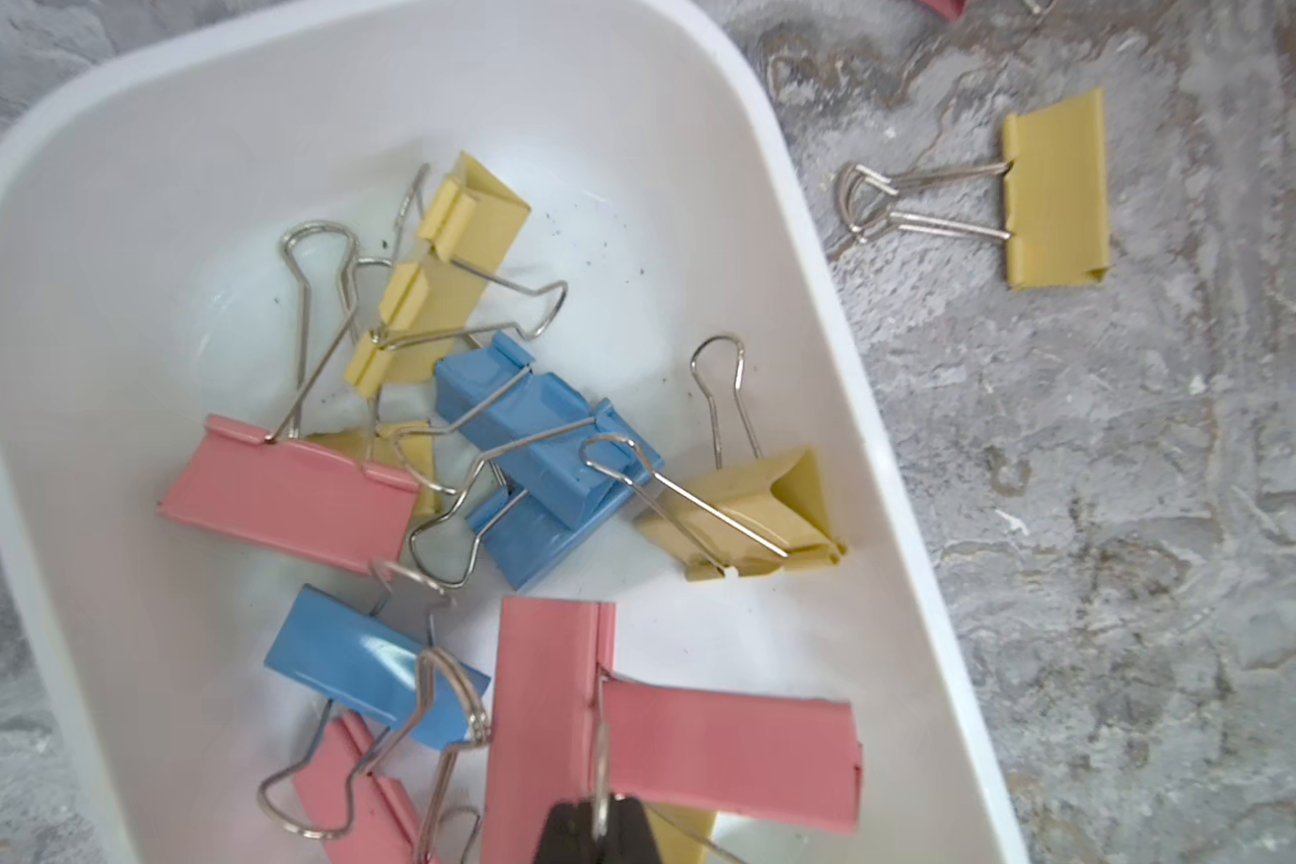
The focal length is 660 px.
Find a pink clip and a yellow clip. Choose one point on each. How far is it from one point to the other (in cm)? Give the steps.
Pink clip: at (319, 504), depth: about 15.3 cm
Yellow clip: at (1055, 139), depth: about 19.8 cm
Gap in the image plane: about 22.4 cm
Depth gap = 19.8 - 15.3 = 4.5 cm
Distance = sqrt(gap in the image plane^2 + depth gap^2) = sqrt(22.4^2 + 4.5^2) = 22.8 cm
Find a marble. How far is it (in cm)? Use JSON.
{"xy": [1233, 455], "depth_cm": 21.8}
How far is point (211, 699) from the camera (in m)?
0.157
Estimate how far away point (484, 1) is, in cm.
13.0
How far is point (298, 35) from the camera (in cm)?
12.4
